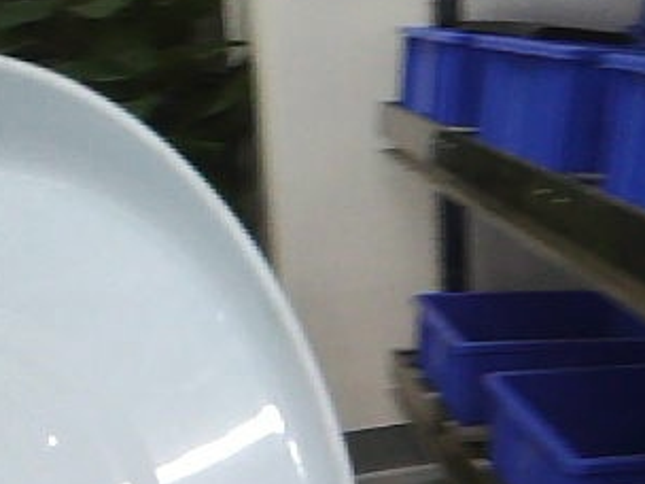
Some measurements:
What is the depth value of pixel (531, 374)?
Roughly 1.74 m
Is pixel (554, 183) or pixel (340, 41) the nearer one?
Pixel (554, 183)
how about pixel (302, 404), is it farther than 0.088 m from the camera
Yes
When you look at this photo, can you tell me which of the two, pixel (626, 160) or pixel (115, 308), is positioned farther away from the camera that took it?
Pixel (626, 160)
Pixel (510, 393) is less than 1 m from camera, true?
No
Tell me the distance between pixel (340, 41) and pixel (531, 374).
Roughly 0.83 m
